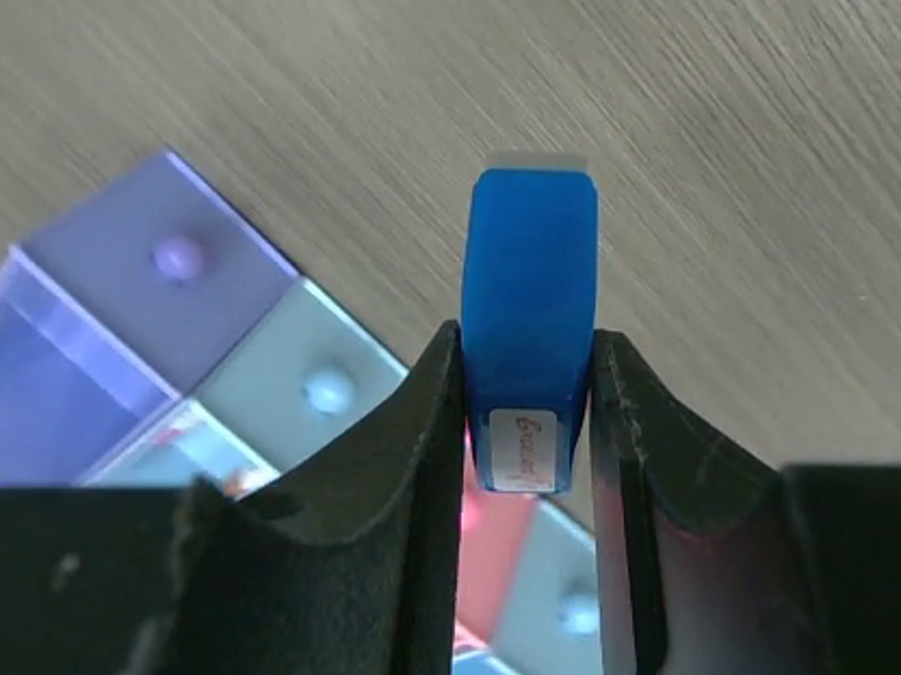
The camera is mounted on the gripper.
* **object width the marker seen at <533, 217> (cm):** 1.9
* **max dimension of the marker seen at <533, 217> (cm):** 5.8
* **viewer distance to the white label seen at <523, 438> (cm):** 13.6
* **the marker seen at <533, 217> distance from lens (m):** 0.134
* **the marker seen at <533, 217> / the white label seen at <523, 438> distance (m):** 0.035
